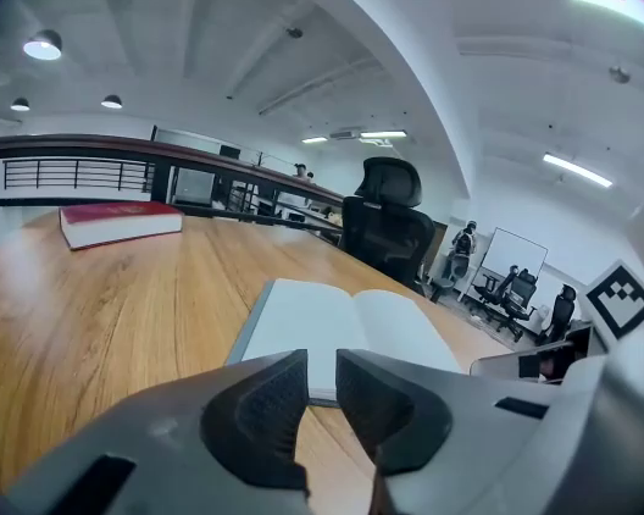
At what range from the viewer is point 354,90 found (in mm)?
2879

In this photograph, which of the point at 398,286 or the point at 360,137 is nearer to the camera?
the point at 398,286

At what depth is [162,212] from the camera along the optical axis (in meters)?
0.345

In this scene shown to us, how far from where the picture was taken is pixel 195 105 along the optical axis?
334.4cm

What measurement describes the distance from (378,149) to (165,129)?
5653 millimetres

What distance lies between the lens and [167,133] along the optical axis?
3463 millimetres

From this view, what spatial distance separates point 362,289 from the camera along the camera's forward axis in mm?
413

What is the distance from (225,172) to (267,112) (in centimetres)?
534.1

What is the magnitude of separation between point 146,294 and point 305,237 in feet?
2.046

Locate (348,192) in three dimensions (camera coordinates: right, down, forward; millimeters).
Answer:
(755, -1876, 5116)

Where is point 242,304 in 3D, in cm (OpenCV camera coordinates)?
(-10.9, 6.4, 23.5)

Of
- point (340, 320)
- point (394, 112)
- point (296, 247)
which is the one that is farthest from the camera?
point (394, 112)

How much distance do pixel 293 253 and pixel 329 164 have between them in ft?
18.697

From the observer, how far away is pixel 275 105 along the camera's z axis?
13.014ft

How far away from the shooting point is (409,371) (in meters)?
0.066

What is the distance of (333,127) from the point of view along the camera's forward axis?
14.935ft

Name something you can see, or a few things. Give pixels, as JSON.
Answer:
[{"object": "red book", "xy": [121, 223]}]

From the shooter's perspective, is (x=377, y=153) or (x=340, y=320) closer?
(x=340, y=320)
